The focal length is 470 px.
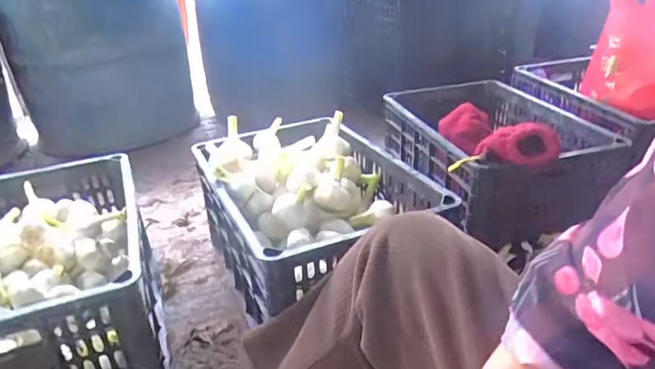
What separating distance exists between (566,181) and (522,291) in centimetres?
57.1

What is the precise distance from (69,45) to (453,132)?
1196mm

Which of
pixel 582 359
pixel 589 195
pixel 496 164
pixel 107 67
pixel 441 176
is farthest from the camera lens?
pixel 107 67

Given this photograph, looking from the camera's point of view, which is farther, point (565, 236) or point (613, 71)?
point (613, 71)

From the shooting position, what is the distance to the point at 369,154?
0.878 m

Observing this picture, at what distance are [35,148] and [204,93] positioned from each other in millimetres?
677

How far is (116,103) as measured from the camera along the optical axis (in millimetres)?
1653

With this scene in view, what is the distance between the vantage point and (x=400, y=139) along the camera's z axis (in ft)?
3.967

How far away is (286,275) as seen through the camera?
0.592 meters

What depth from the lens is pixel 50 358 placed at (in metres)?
0.533

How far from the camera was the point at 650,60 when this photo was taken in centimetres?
107.4

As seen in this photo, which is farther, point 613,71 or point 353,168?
point 613,71

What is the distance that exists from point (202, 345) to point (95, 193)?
0.379 m

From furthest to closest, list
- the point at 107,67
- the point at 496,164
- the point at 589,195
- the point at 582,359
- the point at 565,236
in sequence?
1. the point at 107,67
2. the point at 589,195
3. the point at 496,164
4. the point at 565,236
5. the point at 582,359

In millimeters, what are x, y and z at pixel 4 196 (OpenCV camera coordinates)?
(-577, 21, 840)

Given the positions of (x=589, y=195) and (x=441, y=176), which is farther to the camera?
(x=441, y=176)

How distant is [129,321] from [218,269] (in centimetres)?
39.9

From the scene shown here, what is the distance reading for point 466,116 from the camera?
1071 mm

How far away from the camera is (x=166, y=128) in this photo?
1787 millimetres

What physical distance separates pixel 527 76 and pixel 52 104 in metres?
1.622

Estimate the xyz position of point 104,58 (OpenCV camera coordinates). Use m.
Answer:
(-0.699, -0.395, 1.476)

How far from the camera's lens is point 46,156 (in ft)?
5.869

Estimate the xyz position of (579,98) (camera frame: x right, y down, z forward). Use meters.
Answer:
(0.621, -0.213, 1.160)
